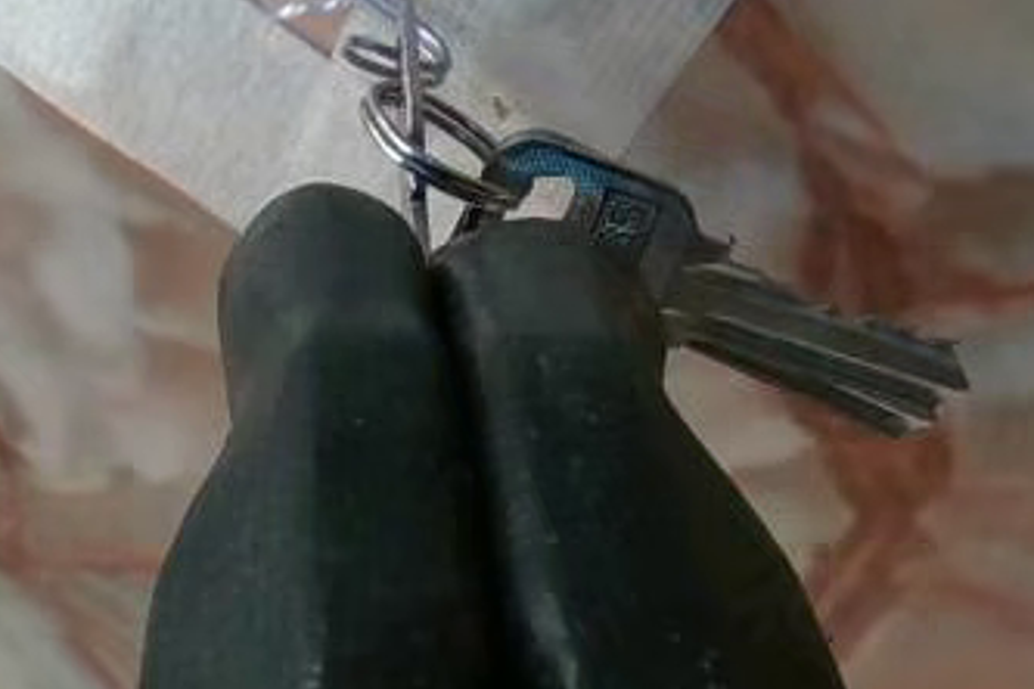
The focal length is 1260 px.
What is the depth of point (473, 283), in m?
0.097
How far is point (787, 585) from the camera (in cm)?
6.6
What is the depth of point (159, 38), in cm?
15.4
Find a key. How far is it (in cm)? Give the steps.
Pixel: (880, 373)
Opposite edges: (489, 161), (935, 414)
Span in pixels = √((935 - 489)² + (414 - 161)²) = 513 px
Real span ≈ 5.3 cm
Depth = focal length × real span / span in pixels = 1260 × 5.3 / 513 = 13.0 cm
